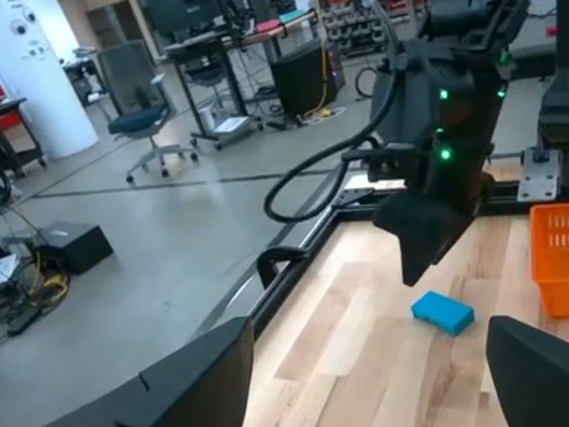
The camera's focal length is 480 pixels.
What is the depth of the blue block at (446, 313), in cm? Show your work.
Real size ≈ 6.4 cm
Opposite edges: (418, 300), (468, 324)
Size in the image = sqrt((468 - 418)^2 + (324 - 300)^2) = 55 px
Depth = focal length * real size / size in the image = 480 * 6.4 / 55 = 55.9 cm
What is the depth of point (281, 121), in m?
4.92
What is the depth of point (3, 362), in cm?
247.9
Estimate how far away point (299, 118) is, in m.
4.94
